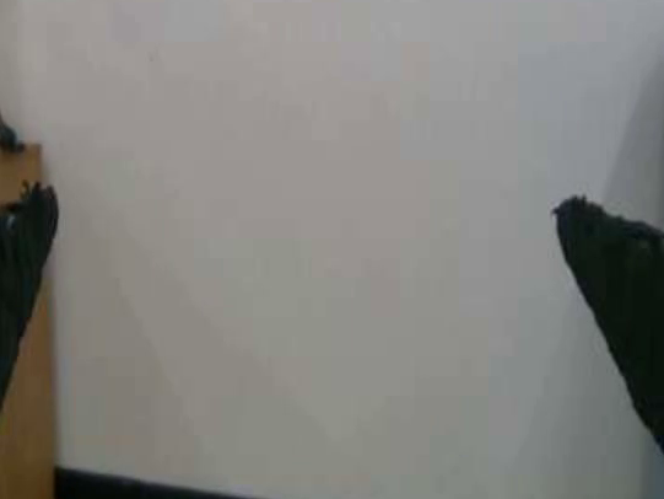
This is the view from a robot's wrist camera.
Tell me the distance from the viewpoint to the spot at (298, 285). Answer: 83.8 cm
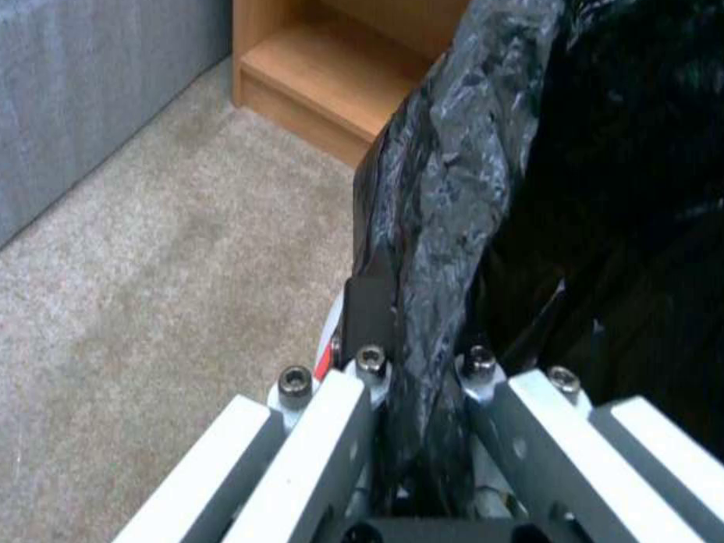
Tell me the distance from the viewpoint to the spot at (211, 316). Answer: 43.1 cm
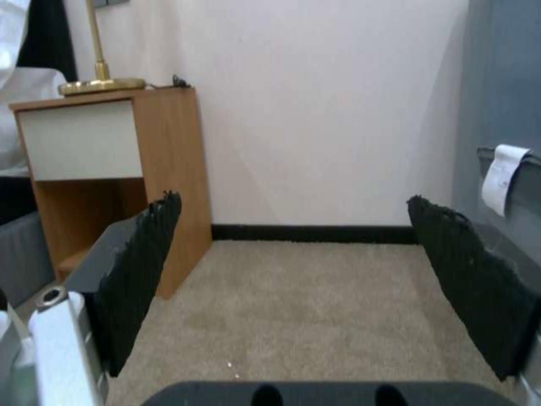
Tell me the distance from the viewpoint to the spot at (76, 231). Answer: 90.8 cm
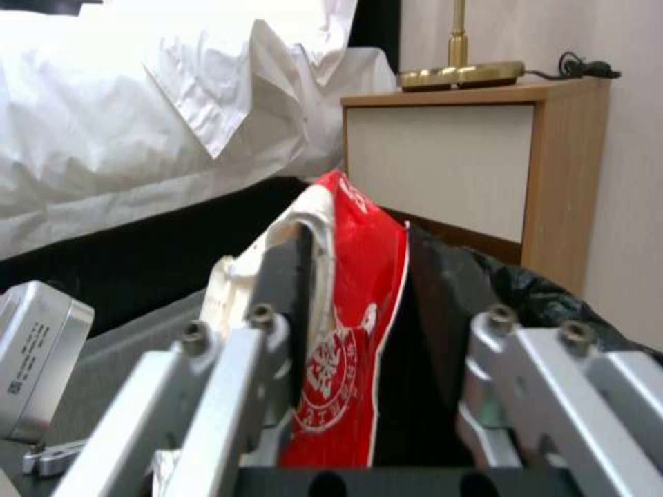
Tell me the distance from the viewpoint to the spot at (152, 290). Answer: 59.3 cm
